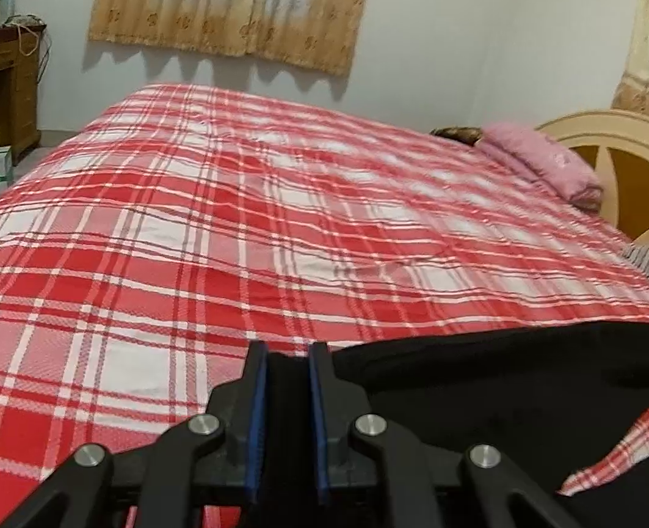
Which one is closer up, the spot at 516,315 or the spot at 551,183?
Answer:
The spot at 516,315
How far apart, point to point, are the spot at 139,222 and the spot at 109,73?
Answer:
2.011 m
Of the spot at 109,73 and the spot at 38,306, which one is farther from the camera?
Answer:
The spot at 109,73
